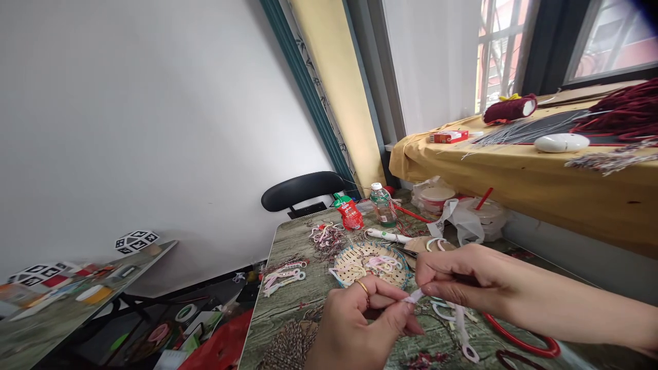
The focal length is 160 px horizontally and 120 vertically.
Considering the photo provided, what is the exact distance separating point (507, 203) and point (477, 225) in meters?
0.091

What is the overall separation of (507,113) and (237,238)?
1533mm

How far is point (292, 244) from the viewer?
64.2 centimetres

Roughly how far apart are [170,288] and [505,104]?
90.66 inches

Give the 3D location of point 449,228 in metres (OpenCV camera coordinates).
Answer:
(0.366, 0.174, 0.492)

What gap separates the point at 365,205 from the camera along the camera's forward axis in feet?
2.481

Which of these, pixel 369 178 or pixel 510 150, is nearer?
pixel 510 150

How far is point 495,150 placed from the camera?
0.325 m

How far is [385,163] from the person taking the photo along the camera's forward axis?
0.724 metres

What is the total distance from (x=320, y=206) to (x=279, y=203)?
0.302 m

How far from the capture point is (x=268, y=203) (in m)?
0.875

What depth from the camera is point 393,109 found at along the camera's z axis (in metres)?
0.561

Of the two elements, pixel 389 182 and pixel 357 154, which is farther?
pixel 389 182

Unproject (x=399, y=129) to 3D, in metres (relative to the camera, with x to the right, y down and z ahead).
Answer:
(0.258, -0.272, 0.591)

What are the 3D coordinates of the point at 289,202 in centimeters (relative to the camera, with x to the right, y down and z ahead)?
(-23.0, 13.0, 95.0)

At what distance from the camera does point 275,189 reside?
86.5cm

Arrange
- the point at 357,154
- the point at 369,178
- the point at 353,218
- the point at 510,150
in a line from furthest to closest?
the point at 369,178 > the point at 357,154 > the point at 353,218 > the point at 510,150

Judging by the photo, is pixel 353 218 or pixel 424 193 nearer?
pixel 424 193

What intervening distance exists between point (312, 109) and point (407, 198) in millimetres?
686

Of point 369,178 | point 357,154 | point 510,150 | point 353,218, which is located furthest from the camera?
point 369,178

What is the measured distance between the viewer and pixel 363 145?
25.91 inches

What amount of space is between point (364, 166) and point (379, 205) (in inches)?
11.06

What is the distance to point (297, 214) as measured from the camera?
1.090 m
